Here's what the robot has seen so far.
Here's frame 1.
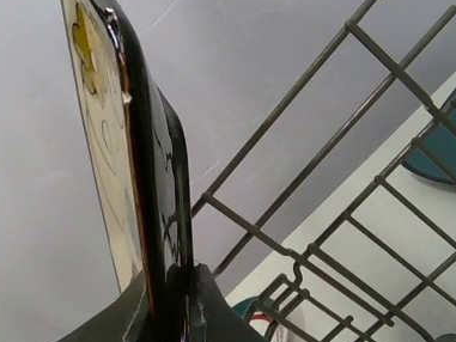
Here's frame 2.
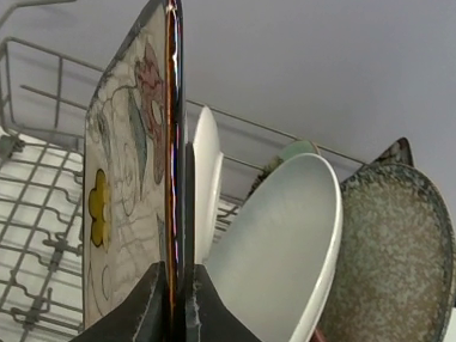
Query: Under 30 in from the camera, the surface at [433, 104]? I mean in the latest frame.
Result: yes
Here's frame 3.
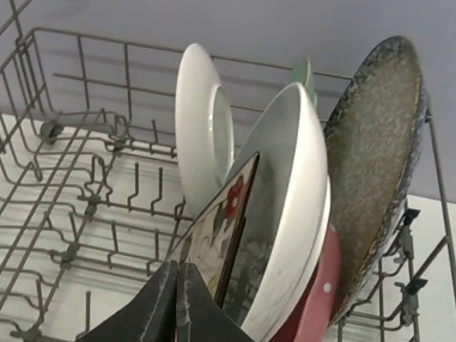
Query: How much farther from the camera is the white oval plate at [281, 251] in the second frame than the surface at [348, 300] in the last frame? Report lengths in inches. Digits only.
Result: 2.3
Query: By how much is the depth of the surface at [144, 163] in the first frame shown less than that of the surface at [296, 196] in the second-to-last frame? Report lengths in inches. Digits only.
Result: 12.1
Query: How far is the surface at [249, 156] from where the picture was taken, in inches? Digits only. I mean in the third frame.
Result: 14.8
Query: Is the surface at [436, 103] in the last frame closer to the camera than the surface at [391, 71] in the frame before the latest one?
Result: no
